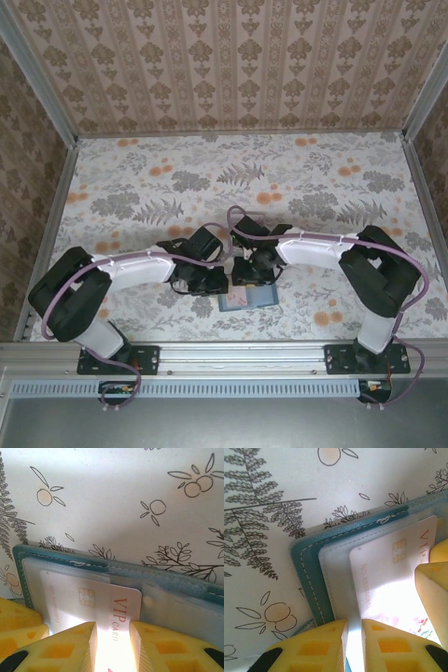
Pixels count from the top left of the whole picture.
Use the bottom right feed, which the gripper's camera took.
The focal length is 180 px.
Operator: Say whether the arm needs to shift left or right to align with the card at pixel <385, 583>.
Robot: Going by the photo, right.
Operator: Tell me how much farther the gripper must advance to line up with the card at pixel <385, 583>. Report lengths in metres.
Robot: 0.009 m.
